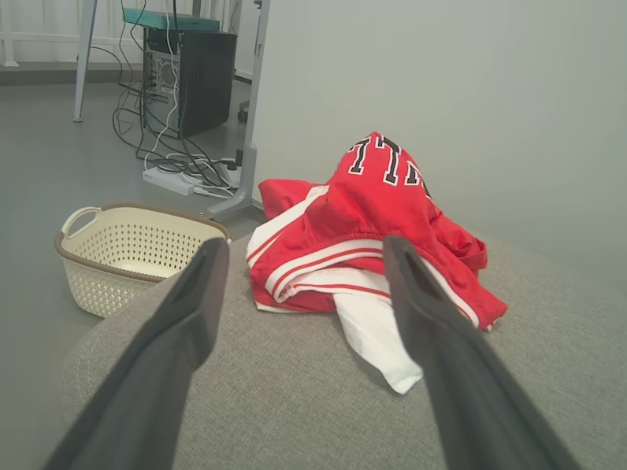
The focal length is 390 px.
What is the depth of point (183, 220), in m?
0.851
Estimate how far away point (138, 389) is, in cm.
6.3
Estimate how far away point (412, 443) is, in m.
0.228
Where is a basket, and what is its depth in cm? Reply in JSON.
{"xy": [135, 246], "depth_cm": 87.0}
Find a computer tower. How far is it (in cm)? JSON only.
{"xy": [202, 57], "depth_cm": 163.4}
